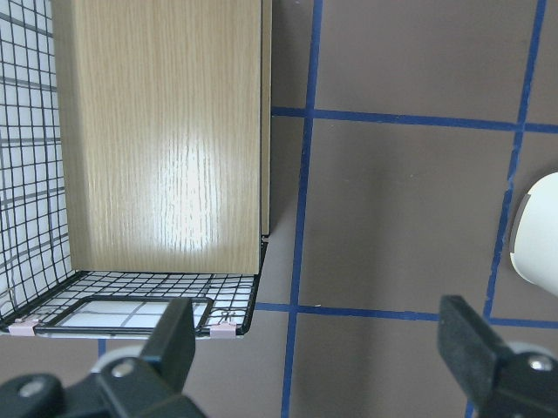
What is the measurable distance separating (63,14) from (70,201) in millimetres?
182

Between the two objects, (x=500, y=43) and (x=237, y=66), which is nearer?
(x=237, y=66)

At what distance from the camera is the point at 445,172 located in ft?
1.554

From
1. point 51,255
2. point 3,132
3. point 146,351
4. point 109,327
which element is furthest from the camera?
point 51,255

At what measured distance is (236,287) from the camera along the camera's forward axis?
1.311 ft

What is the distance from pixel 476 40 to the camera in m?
0.457

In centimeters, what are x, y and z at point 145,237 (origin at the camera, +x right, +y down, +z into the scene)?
(-14.0, 3.0, 41.0)

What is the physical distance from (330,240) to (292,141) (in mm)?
127

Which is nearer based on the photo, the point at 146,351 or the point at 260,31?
the point at 146,351

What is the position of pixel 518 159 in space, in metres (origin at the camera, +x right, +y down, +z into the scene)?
(0.275, -0.057, 0.470)

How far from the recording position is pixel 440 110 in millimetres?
466

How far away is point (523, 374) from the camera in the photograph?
10.1cm

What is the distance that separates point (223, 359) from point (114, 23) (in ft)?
1.294

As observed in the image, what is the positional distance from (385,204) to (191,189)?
8.96 inches

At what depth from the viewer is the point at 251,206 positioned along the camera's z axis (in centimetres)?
40.9

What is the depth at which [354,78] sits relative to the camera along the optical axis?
0.463 metres

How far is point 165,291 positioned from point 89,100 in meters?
0.201

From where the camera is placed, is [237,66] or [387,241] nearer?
[237,66]

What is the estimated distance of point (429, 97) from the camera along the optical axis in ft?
1.526

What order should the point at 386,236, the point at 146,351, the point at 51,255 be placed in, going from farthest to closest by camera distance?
1. the point at 386,236
2. the point at 51,255
3. the point at 146,351

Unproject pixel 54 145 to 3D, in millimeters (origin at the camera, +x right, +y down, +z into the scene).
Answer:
(-244, -67, 431)

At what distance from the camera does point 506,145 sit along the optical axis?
46.8 centimetres

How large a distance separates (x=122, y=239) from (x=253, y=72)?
213 mm
